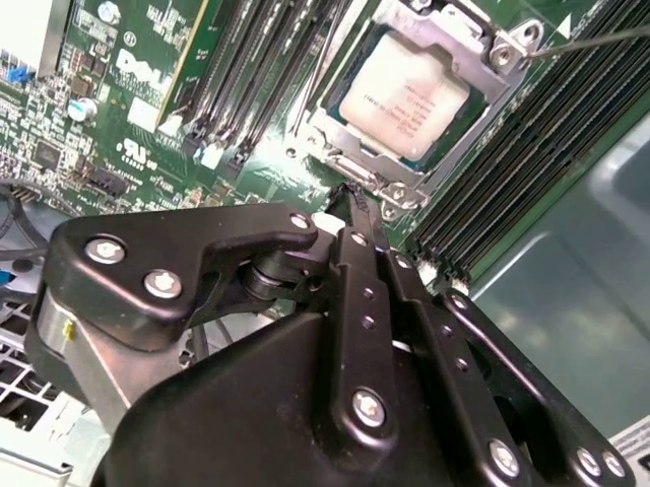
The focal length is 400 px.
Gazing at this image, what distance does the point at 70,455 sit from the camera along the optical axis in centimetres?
18.4

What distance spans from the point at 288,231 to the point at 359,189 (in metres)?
0.068

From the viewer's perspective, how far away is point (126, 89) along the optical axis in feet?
0.591

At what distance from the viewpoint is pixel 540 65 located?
0.163 metres

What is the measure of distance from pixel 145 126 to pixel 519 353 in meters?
0.179

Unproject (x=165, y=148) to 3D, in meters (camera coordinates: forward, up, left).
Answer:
(0.193, 0.044, 0.076)

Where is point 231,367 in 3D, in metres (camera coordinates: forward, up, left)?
(0.069, -0.022, 0.016)

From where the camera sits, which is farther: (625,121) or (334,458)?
(625,121)

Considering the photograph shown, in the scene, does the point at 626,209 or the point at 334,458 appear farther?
the point at 626,209

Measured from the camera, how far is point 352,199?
0.157 m

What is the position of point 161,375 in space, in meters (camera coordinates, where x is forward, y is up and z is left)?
(0.070, -0.024, 0.028)

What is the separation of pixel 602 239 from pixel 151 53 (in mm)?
204

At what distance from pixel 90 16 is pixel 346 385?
0.603 ft

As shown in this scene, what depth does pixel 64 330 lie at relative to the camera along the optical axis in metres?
0.073

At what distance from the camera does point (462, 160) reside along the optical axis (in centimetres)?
18.4

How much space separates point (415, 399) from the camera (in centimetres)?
8.2

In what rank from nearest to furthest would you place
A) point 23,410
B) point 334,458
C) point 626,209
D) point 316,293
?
point 334,458, point 316,293, point 626,209, point 23,410

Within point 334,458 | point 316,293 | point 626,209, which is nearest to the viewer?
point 334,458

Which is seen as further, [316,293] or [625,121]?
[625,121]

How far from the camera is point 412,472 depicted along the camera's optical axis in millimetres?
66

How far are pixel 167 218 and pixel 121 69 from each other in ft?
0.406

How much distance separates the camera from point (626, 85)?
0.539 feet

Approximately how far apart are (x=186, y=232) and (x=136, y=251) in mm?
14
